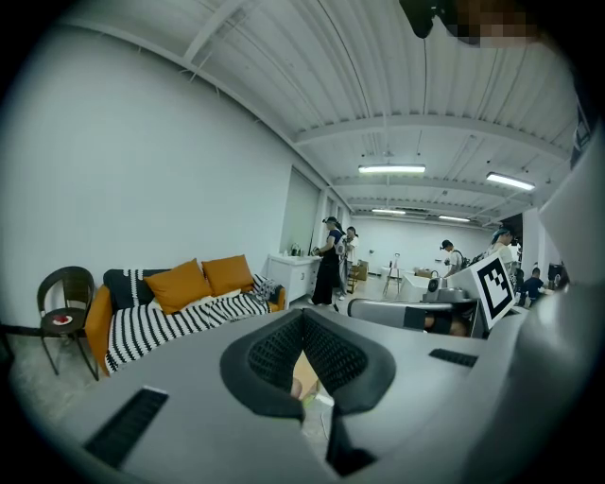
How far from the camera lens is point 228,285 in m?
1.400

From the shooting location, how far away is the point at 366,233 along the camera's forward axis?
5.058 metres

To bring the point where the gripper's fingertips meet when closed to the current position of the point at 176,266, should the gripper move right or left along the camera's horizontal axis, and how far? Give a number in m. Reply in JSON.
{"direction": "left", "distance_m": 1.244}

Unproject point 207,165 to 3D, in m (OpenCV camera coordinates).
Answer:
(-1.010, -0.797, 1.297)

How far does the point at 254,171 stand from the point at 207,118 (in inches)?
35.63

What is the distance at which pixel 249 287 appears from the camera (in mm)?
1632

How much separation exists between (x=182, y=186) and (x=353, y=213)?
527.3 cm

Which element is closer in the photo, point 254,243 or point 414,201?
point 254,243

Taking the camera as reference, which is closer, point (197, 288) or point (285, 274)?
point (197, 288)

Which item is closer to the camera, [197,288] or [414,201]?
[197,288]

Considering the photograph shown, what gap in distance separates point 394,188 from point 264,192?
354.6 centimetres

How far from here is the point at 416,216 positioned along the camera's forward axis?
426.6 cm

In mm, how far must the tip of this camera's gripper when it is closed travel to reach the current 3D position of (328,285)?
2452

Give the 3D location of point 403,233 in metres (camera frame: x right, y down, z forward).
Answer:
(3.696, -0.224, 4.541)

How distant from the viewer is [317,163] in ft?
9.540

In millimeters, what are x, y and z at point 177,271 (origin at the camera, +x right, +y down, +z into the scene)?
(-1101, 291, 1031)

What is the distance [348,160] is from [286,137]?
1414mm

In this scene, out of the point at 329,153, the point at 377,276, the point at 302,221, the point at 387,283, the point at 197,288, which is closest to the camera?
the point at 197,288

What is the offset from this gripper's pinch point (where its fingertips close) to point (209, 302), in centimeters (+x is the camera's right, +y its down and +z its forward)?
(-88.1, 54.9, 106.4)

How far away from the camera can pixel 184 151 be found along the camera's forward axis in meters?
1.061

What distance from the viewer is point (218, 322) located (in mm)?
953

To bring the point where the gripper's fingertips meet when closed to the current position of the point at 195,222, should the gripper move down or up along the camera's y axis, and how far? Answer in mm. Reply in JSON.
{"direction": "up", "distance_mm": 226}

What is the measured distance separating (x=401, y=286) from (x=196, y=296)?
4.338m

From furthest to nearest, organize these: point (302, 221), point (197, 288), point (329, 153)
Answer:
point (302, 221) → point (329, 153) → point (197, 288)

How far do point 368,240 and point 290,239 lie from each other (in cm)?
340.0

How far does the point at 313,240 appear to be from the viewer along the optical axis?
12.757ft

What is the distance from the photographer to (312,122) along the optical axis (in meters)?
1.851
